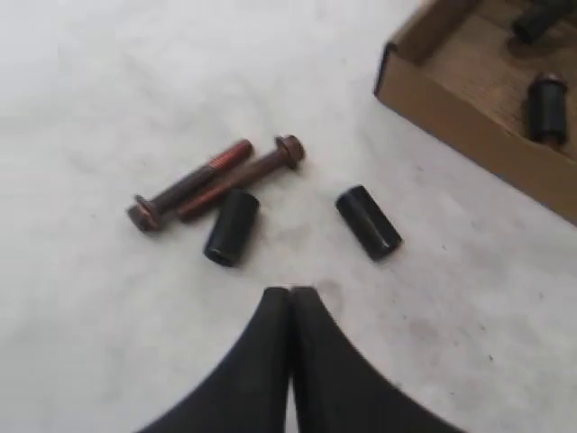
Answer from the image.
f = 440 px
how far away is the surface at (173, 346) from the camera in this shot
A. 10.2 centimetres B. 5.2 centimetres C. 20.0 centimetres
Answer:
C
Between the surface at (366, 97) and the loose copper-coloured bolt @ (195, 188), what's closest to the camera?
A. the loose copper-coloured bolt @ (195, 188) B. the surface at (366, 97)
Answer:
A
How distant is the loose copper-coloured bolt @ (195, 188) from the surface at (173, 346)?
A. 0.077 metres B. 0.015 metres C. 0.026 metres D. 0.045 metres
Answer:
A
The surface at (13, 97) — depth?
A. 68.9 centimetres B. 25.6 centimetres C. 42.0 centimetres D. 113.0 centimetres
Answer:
B
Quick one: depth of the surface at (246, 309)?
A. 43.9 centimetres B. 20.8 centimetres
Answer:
B
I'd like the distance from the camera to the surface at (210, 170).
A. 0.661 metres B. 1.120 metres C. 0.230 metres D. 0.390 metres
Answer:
C
